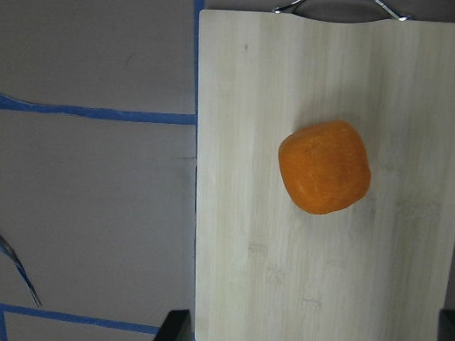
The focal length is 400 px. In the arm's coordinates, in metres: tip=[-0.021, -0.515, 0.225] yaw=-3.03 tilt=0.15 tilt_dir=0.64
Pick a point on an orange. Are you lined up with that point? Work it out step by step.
Orange: at (325, 170)
Going straight down, the gripper lands at: (323, 211)
Offset right in the picture ≈ 0.002 m
Offset up in the picture ≈ 0.034 m
Picture right, in the arm's axes = (cos(yaw), sin(yaw)) = (cos(-3.03), sin(-3.03)) = (-0.994, -0.111)
Picture up, in the arm's axes = (-sin(yaw), cos(yaw)) = (0.111, -0.994)
Move = offset right · picture right + offset up · picture up = 0.002 · (-0.994, -0.111) + 0.034 · (0.111, -0.994) = (0.002, -0.034) m
Target = tip + move = (-0.021, -0.515) + (0.002, -0.034) = (-0.019, -0.549) m
Length of the move = √(0.002² + (-0.034)²) = 0.034 m
Lined up (within 0.02 m)? 0.034 ≥ 0.02, so no
